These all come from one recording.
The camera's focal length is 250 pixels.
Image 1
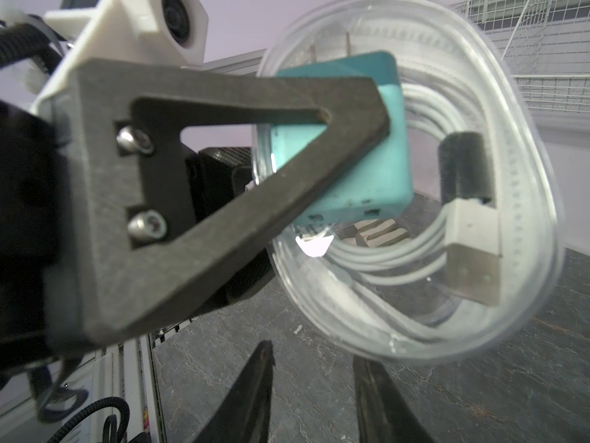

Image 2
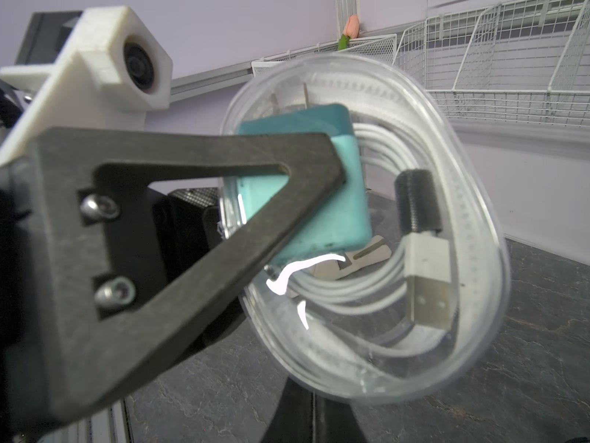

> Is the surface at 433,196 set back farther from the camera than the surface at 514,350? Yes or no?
no
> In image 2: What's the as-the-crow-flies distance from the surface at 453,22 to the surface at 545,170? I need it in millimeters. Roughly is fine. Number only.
300
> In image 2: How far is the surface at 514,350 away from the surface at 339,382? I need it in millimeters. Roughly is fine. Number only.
433
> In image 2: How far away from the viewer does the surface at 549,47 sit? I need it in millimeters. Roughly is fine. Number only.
341
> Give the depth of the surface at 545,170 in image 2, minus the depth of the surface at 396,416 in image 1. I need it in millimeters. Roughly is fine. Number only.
355
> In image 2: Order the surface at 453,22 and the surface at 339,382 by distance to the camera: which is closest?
surface at 339,382
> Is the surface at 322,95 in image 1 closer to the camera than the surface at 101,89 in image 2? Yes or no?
yes
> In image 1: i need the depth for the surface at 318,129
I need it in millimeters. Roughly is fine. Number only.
77
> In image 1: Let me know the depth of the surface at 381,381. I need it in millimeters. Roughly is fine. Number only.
75
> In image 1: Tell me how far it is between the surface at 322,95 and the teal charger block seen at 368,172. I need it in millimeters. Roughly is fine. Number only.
25
